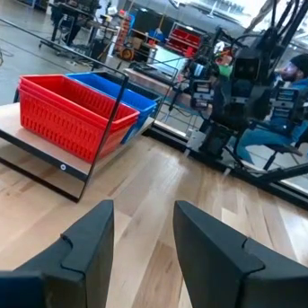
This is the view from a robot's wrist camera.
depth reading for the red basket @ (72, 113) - 14.8 inches
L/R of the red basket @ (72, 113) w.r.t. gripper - left
